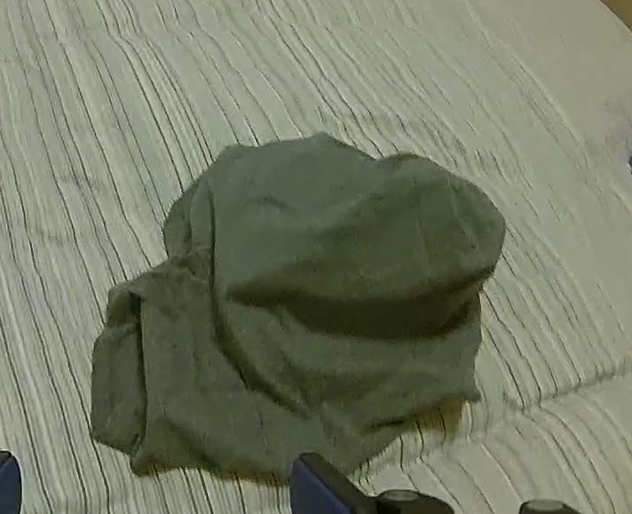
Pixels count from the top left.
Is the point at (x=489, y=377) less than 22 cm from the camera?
Nope.
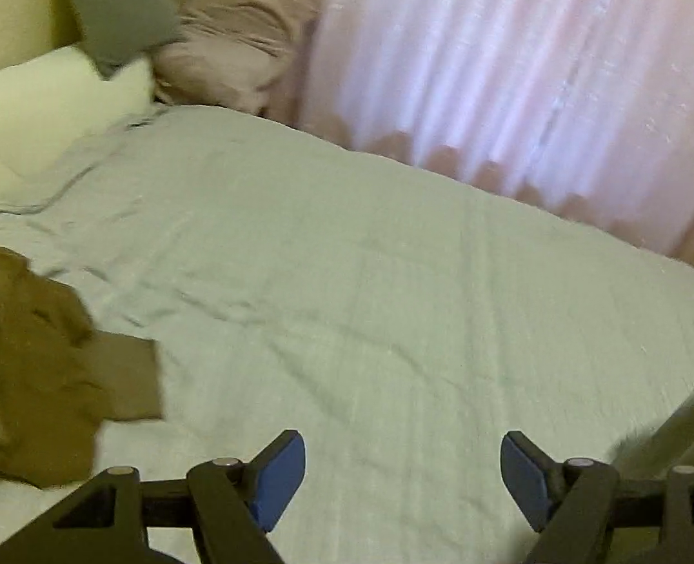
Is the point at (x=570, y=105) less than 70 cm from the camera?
Nope.
